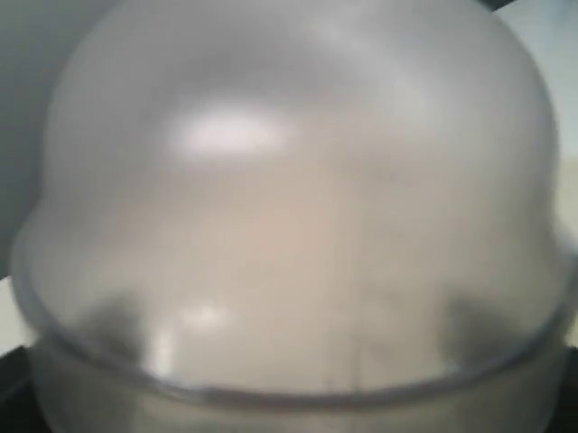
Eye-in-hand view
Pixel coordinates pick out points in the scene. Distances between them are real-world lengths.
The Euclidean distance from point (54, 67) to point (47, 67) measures 1 cm.
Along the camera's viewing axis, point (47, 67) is 75 cm out.
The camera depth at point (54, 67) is 76 cm.
